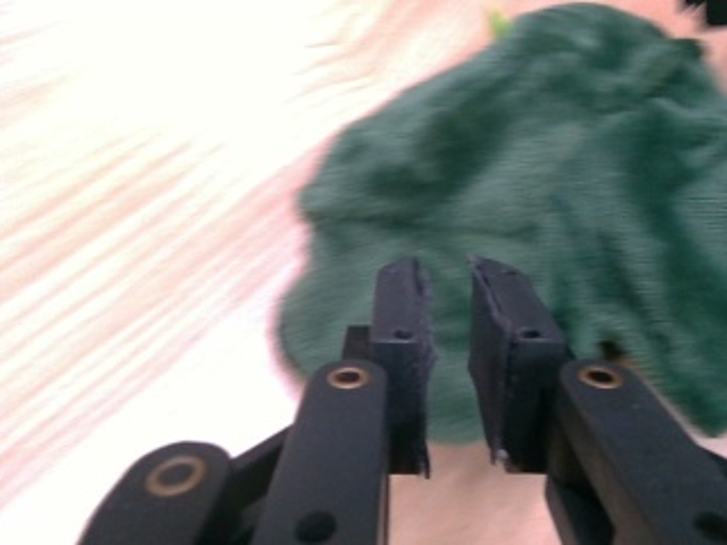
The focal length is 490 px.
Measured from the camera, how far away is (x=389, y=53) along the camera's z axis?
23.6 cm

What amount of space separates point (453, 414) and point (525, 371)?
0.291 feet

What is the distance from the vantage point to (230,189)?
0.20m

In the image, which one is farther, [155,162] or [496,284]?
[155,162]

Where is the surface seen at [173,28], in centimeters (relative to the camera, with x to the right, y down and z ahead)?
(-8.7, -11.2, 23.1)

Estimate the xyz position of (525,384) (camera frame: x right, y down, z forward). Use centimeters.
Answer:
(2.5, 1.8, 7.6)

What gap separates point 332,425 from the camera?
0.203ft

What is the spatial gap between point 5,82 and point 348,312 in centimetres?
17.2

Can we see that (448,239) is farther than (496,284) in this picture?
Yes

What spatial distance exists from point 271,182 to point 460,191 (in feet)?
0.24

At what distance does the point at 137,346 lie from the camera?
0.542 ft

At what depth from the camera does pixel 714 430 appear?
158mm

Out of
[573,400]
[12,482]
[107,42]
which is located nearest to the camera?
[573,400]

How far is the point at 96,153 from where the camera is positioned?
0.646 ft

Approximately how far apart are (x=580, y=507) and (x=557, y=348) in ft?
0.07

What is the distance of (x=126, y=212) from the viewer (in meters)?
0.19

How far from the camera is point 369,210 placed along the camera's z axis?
0.591 ft
